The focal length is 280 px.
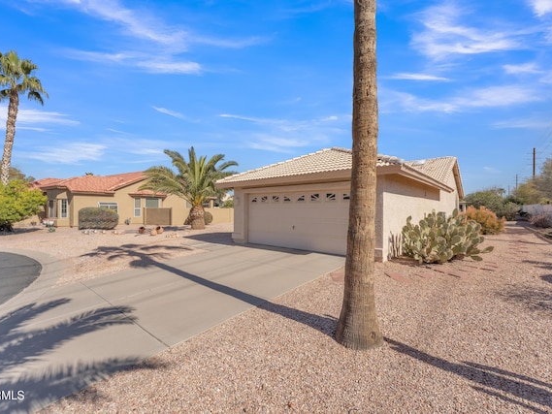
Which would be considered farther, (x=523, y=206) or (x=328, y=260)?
(x=523, y=206)

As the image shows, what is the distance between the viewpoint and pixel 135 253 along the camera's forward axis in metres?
11.1

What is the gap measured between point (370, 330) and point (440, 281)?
419 cm

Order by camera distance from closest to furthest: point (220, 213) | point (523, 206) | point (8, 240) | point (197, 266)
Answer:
point (197, 266)
point (8, 240)
point (220, 213)
point (523, 206)

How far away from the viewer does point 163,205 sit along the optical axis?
29.3 metres

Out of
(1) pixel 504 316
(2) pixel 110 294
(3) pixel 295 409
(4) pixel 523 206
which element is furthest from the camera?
(4) pixel 523 206

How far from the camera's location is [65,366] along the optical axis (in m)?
3.51

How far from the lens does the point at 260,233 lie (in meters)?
12.9

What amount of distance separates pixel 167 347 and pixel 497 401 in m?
3.94

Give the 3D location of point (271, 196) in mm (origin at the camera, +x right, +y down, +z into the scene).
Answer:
(-233, -473, 12524)

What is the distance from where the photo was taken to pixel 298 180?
35.8 feet

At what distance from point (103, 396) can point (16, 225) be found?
3120cm

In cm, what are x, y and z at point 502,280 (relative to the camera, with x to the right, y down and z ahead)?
(556, 182, 714)

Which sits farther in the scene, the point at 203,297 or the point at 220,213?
the point at 220,213

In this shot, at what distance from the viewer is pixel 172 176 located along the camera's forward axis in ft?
62.9

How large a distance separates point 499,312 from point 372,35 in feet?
16.9

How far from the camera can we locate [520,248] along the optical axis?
40.3ft

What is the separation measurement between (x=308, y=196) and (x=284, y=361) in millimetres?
7971

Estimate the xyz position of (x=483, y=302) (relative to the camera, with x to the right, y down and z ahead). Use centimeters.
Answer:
(407, 187, 568)

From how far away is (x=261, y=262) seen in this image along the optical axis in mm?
9292

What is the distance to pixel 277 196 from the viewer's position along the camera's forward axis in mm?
12277

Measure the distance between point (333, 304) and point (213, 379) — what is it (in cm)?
288

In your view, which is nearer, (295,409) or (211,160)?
(295,409)
